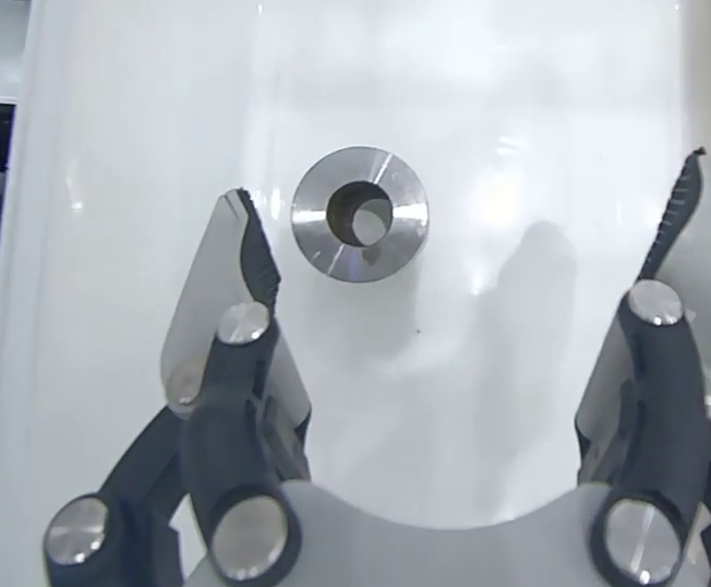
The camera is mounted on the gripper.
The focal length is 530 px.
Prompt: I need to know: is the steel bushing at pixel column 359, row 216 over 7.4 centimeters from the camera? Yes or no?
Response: Yes

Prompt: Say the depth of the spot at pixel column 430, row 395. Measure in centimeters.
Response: 20.1 centimeters, roughly.

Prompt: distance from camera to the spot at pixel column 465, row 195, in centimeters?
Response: Its depth is about 19.2 centimeters.

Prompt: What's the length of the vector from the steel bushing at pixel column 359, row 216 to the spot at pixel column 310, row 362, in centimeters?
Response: It's about 7.2 centimeters.

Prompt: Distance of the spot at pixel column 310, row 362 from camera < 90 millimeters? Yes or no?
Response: No

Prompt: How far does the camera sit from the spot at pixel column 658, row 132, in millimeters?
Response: 177 millimeters from the camera.

